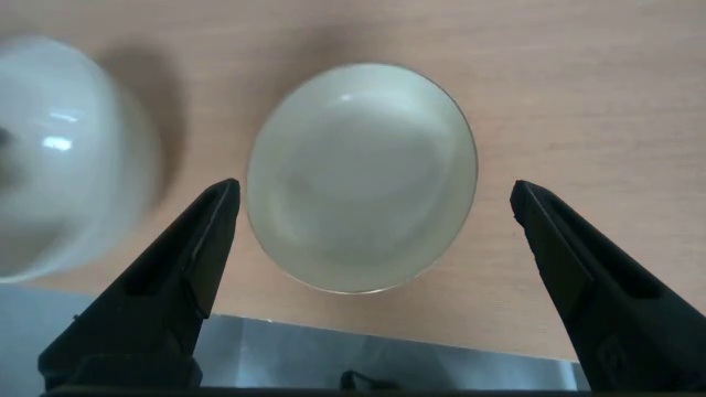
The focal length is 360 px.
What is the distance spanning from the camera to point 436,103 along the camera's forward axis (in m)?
0.223

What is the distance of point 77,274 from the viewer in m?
0.331

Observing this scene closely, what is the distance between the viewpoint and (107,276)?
32.7cm

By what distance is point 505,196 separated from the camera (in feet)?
0.801

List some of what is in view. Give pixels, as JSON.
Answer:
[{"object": "small shallow cream dish", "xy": [362, 175]}, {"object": "large bowl", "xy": [55, 143]}]
